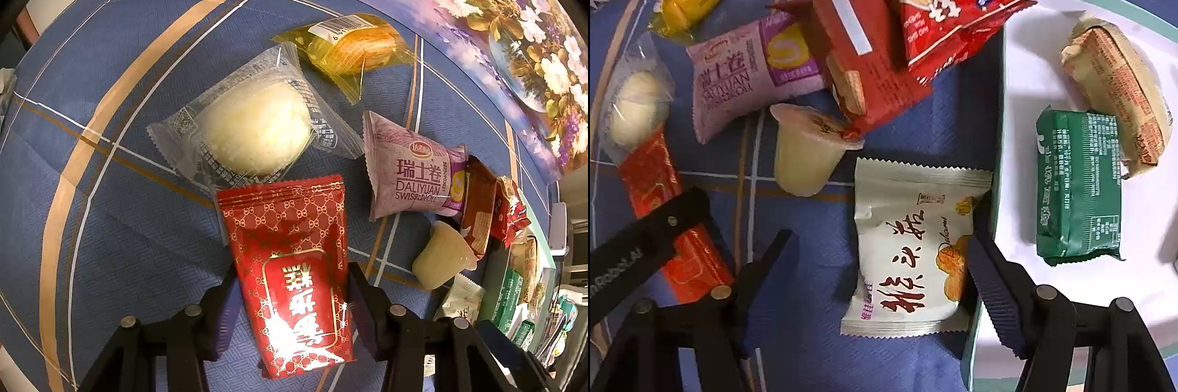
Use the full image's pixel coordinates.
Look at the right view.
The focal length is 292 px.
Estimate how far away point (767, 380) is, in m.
0.14
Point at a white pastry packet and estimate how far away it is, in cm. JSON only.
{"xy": [909, 248], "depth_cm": 12.8}
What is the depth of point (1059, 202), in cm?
11.4
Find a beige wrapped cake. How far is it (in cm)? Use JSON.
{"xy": [1118, 92], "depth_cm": 10.9}
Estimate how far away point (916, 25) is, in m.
0.12
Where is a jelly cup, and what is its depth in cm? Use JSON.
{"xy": [805, 148], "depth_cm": 12.6}
